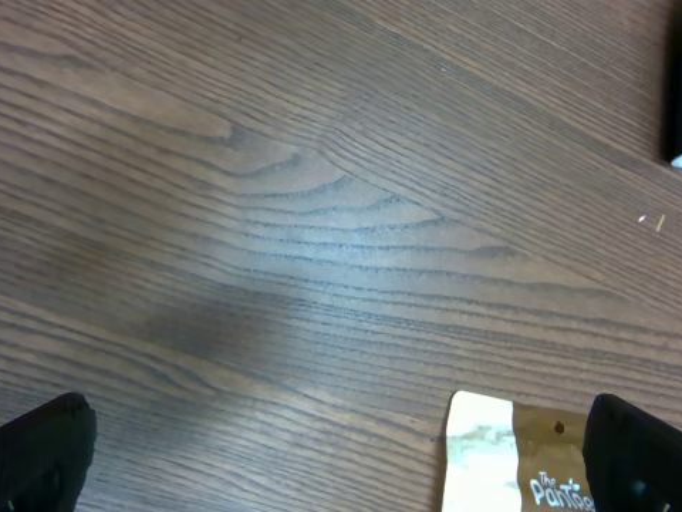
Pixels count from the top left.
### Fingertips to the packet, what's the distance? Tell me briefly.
Distance from the fingertips to the packet: 230mm.

